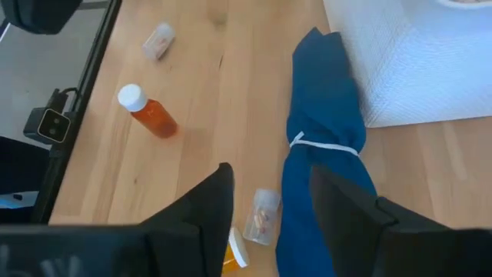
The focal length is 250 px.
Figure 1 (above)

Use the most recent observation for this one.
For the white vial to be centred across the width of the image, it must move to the right.
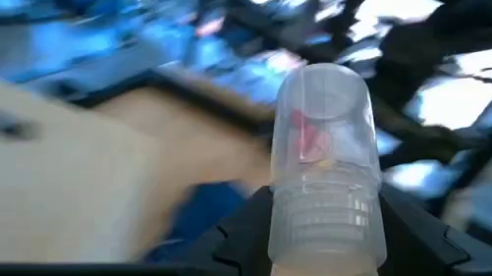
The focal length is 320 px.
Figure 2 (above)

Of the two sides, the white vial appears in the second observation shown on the right.
